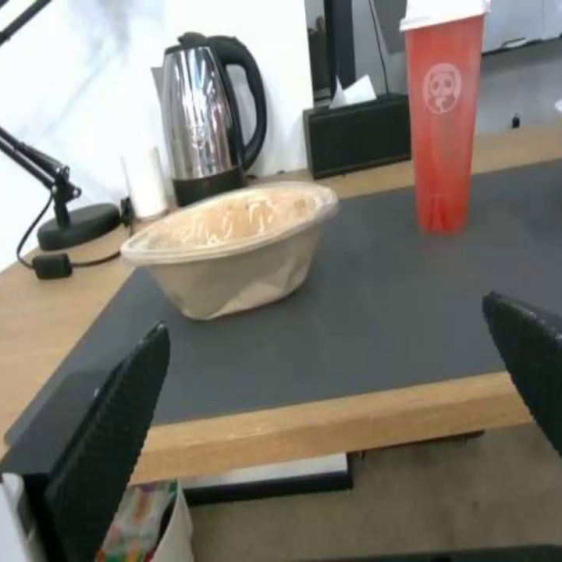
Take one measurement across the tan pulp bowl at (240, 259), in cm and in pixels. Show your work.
Physical span ~ 12.9 cm
Edges: (219, 195), (256, 306)
Span in pixels = sqrt((256 - 219)**2 + (306 - 195)**2) = 117 px
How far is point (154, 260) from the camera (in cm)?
30.9
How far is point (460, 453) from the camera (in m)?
1.32
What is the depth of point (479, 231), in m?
0.43
